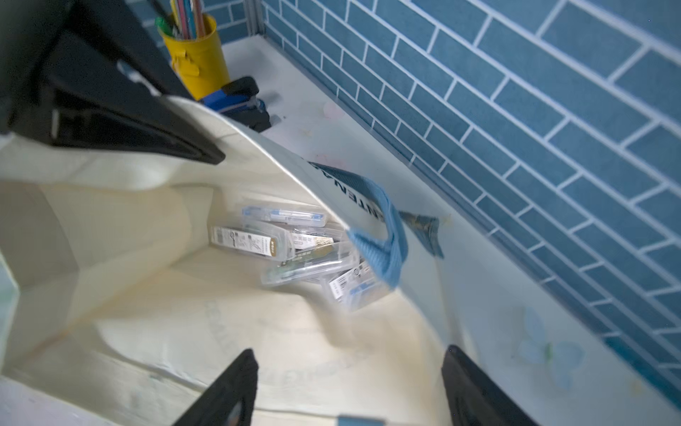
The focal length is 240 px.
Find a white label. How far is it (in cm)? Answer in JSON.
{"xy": [232, 238], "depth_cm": 32.2}
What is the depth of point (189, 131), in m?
0.131
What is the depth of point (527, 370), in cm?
37.7
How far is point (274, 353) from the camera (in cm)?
28.0
